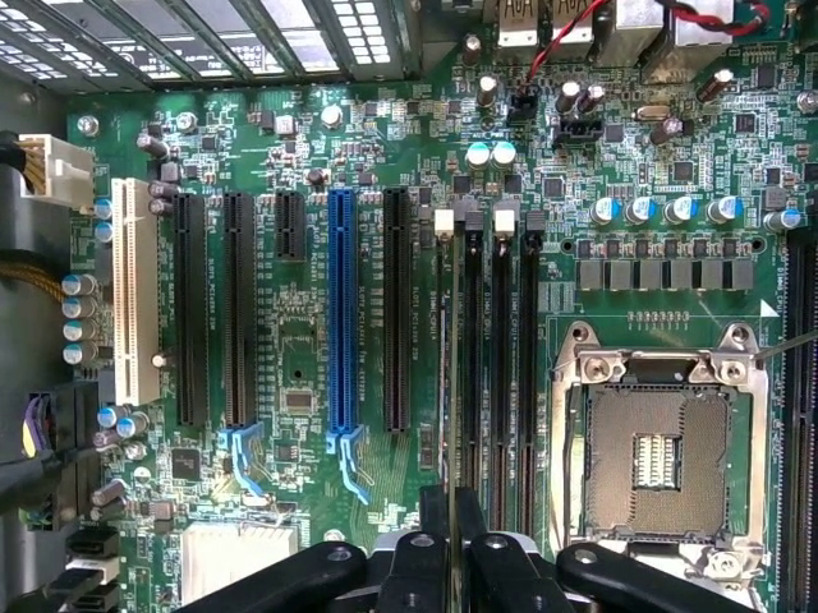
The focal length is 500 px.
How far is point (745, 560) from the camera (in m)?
0.182
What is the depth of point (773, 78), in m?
0.176
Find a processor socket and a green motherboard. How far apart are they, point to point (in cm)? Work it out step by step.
Processor socket: pixel (663, 448), depth ≈ 18.5 cm
Green motherboard: pixel (300, 382), depth ≈ 19.9 cm
Gap in the image plane ≈ 13.9 cm
Depth gap = 19.9 − 18.5 = 1.4 cm
Distance = √(gap in the image plane² + depth gap²) = √(13.9² + 1.4²) = 14.0 cm
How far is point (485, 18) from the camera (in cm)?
17.6
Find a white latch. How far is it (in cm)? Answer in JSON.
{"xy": [442, 222], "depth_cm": 17.3}
